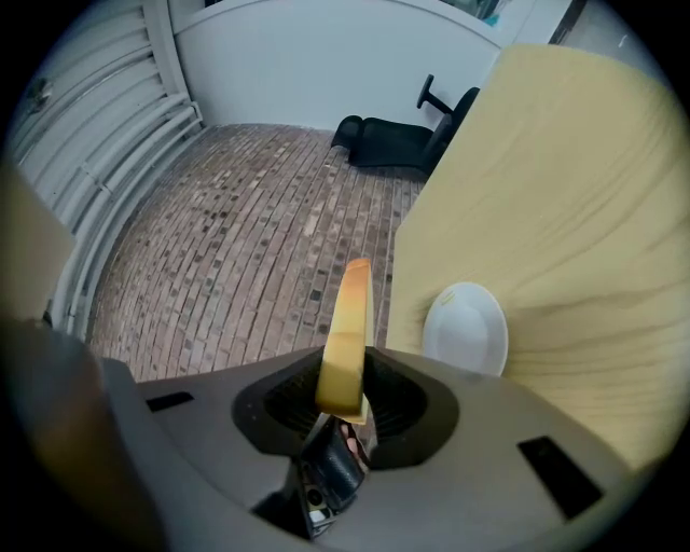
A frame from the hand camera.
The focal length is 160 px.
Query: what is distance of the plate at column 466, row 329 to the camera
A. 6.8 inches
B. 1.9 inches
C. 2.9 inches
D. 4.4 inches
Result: A. 6.8 inches
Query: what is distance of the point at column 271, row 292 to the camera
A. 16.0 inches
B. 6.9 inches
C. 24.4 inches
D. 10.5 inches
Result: C. 24.4 inches
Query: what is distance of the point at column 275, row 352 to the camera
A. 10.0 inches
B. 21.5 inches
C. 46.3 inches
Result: B. 21.5 inches
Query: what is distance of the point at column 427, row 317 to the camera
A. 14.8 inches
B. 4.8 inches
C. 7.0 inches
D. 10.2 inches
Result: D. 10.2 inches
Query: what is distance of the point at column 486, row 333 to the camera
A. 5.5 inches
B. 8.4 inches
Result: A. 5.5 inches
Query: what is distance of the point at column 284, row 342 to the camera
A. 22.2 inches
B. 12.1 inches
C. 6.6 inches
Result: A. 22.2 inches
